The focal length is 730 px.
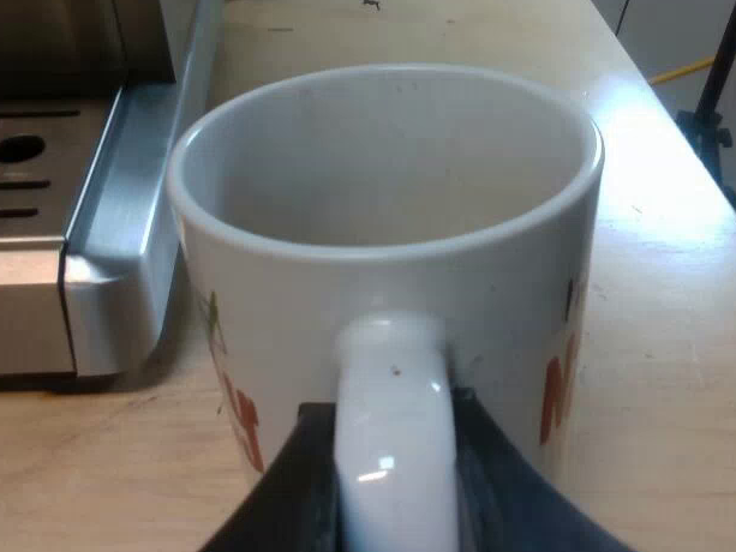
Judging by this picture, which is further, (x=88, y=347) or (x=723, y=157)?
(x=723, y=157)

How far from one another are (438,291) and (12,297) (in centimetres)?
17.2

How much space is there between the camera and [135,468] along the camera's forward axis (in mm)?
246

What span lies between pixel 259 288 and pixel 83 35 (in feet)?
0.77

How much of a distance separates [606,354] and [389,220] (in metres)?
0.14

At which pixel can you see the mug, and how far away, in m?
[381, 178], 0.184 m

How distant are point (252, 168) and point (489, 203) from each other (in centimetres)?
5.7

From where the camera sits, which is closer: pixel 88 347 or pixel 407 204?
pixel 407 204

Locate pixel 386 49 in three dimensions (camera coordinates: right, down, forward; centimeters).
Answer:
(1.2, -14.6, 47.6)

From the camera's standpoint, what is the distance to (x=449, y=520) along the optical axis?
88mm

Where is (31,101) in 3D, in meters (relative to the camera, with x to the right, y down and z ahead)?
(-0.138, -0.072, 0.308)

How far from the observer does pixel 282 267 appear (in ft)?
0.39

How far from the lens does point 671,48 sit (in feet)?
3.91

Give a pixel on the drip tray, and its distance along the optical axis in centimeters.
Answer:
[117,225], 25.5 centimeters

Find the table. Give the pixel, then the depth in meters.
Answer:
[669,345], 0.294 meters

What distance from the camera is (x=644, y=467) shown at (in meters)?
0.25

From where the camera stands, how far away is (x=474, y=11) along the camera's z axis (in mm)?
523

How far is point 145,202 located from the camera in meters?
0.27

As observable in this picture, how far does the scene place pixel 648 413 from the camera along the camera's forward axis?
0.27m

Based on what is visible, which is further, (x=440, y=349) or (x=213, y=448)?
(x=213, y=448)
